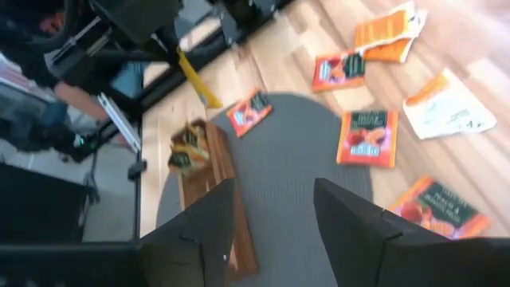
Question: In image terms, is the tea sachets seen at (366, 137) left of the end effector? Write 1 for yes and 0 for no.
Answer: 0

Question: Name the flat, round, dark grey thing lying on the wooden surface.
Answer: A round mat

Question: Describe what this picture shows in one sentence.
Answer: A dark gripper reaches over a wooden table with a round grey mat, a brown box and several small colourful packets scattered around.

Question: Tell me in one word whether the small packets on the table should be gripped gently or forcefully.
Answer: Gently

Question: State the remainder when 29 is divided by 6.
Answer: The remainder is 5

